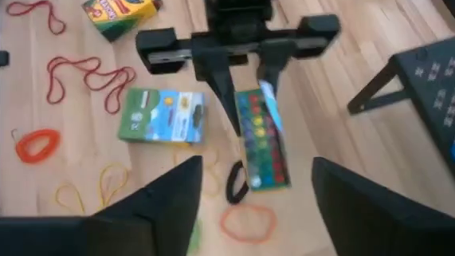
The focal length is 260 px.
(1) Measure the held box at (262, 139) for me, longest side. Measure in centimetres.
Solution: 8.4 centimetres
